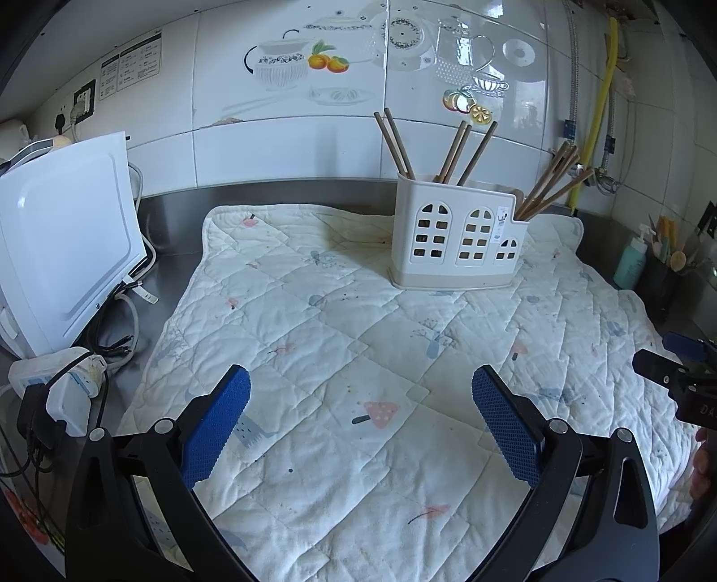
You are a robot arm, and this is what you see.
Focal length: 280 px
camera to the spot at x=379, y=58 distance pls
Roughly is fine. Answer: 329mm.
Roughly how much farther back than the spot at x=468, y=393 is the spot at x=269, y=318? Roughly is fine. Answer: 75mm.
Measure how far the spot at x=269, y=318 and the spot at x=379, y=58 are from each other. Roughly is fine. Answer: 426mm.
